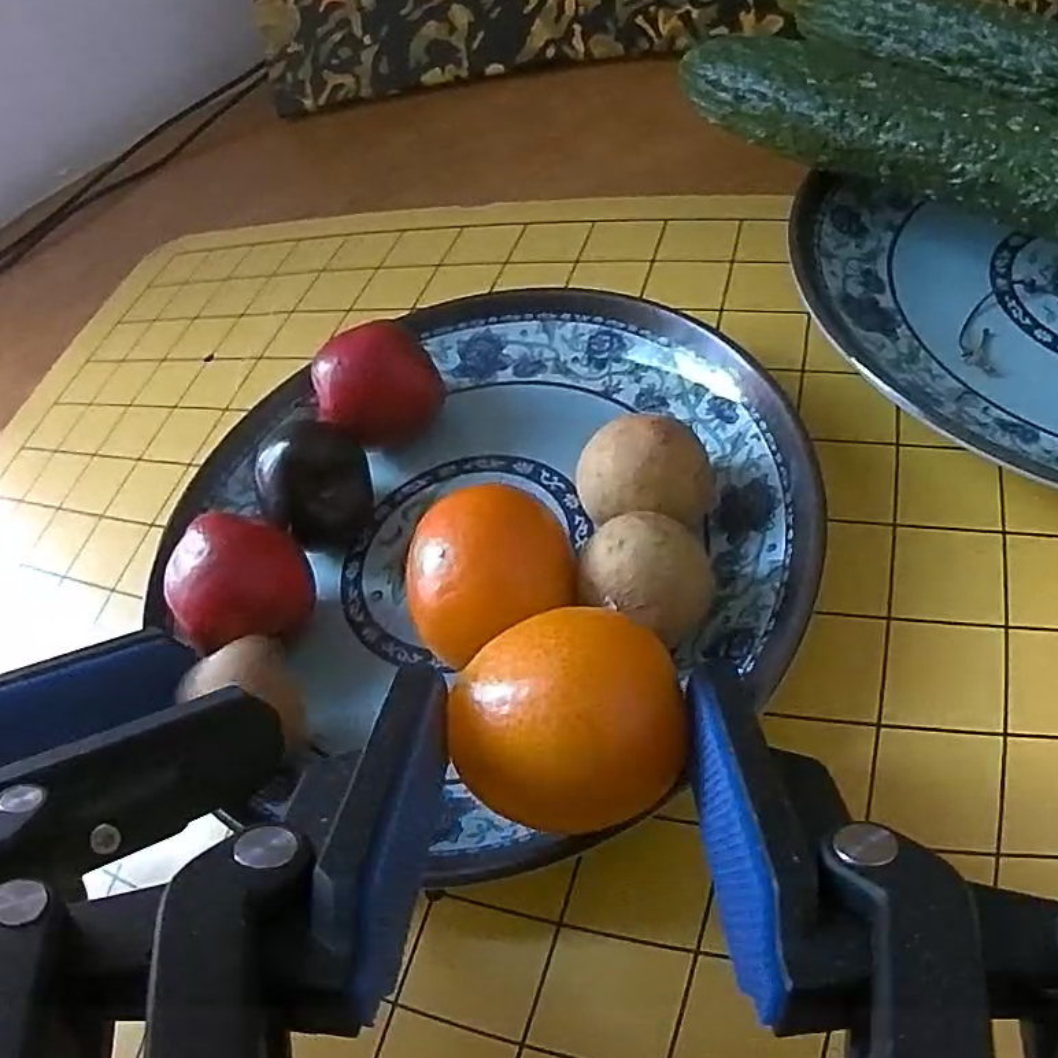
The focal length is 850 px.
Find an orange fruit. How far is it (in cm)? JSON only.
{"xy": [566, 721], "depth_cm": 10.9}
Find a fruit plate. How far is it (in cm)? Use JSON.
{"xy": [536, 369], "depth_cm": 21.0}
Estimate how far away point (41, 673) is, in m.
0.127
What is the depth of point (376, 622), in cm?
17.2
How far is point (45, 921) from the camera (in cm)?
6.1
